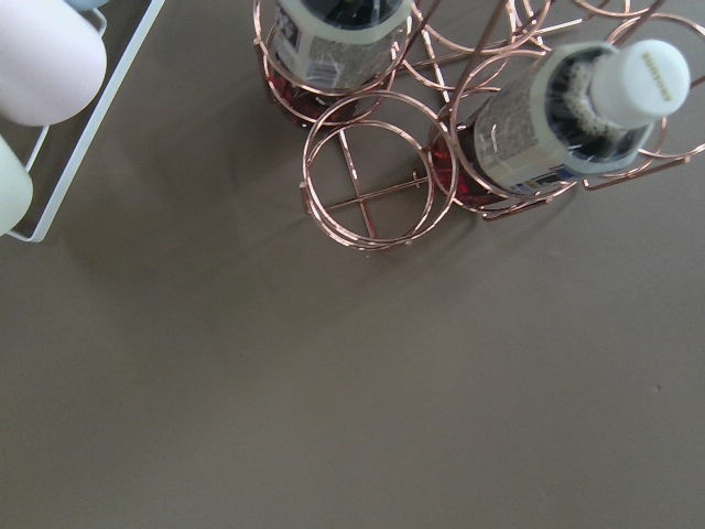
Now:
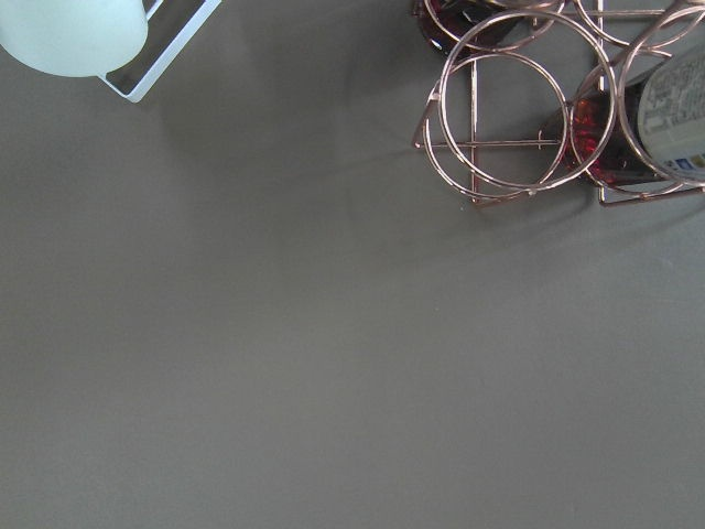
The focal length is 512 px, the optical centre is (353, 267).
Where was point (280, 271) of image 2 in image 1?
[218, 360]
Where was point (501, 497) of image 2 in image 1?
[479, 505]
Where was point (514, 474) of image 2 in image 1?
[484, 480]
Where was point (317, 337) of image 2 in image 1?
[270, 411]
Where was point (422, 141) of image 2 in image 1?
[315, 207]
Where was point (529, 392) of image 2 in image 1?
[474, 402]
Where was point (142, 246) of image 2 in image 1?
[80, 375]
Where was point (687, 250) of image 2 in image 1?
[569, 238]
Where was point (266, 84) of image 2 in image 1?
[159, 194]
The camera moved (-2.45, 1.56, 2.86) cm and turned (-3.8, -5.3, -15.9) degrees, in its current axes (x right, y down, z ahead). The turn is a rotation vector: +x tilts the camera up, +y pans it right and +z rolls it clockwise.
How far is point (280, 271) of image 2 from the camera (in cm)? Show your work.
Same point in image 1: (218, 360)
Lens distortion: small
Corrected for the turn = (218, 360) rotated by (3.8, 5.3, 15.9) degrees = (253, 291)
Shift in x = 253 - 280 = -27 px
Pixels from centre = 253 - 353 = -100 px
Depth = (focal length · move right - pixels from centre · move ahead) / shift = (512 · (-2.45) - (-100) · 2.86) / (-27) = (-1254.4 - (-286)) / (-27) = -968.4 / (-27) = 35.9 cm
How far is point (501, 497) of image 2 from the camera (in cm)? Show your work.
Same point in image 1: (479, 505)
Lens distortion: small
Corrected for the turn = (479, 505) rotated by (3.8, 5.3, 15.9) degrees = (460, 501)
Shift in x = 460 - 501 = -41 px
Pixels from centre = 460 - 353 = 107 px
Depth = (focal length · move right - pixels from centre · move ahead) / shift = (512 · (-2.45) - 107 · 2.86) / (-41) = (-1254.4 - 306.02) / (-41) = -1560.42 / (-41) = 38.1 cm
